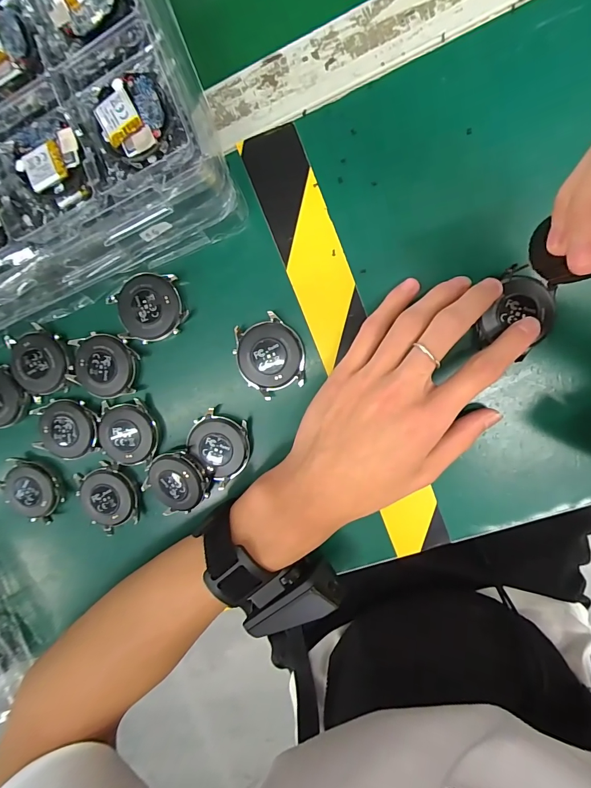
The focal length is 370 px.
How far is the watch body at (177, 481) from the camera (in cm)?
27.3
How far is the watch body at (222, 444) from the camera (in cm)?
26.6
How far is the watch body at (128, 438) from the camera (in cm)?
27.4
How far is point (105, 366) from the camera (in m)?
0.262
